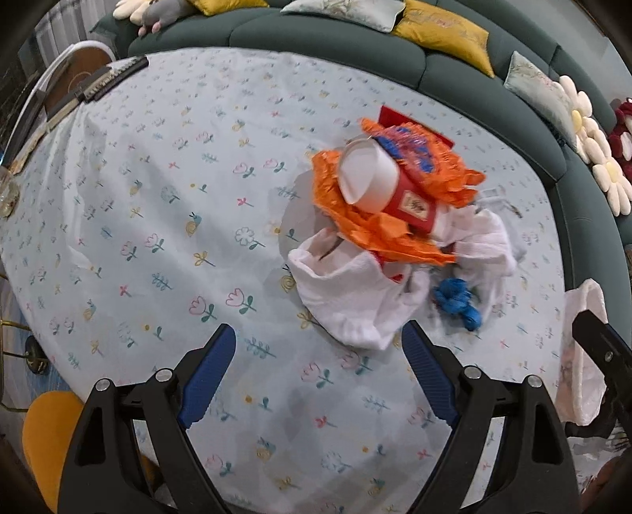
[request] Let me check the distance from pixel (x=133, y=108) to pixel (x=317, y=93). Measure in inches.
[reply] ~11.8 inches
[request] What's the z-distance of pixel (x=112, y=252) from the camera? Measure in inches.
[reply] Roughly 6.8 inches from the viewpoint.
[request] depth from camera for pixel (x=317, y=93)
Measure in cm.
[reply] About 28.9 centimetres from the camera.
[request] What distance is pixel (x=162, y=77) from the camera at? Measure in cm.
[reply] 29.1 centimetres, roughly.
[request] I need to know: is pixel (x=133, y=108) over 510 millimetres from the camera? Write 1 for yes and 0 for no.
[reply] 0
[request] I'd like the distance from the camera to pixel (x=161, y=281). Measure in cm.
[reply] 17.0 centimetres.
